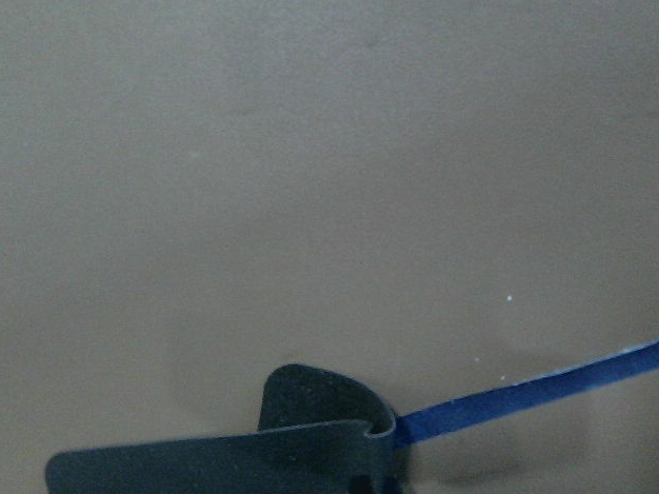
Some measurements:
the point at [534, 19] z-depth = 13.7 cm
the point at [353, 368] to the point at [534, 19] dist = 11.8 cm
the point at [164, 113] z-depth = 16.0 cm
camera-to-point at [121, 415] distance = 17.9 cm
the point at [494, 387] camera depth = 15.3 cm
Euclidean the point at [321, 381]–the point at [494, 387] = 5.5 cm
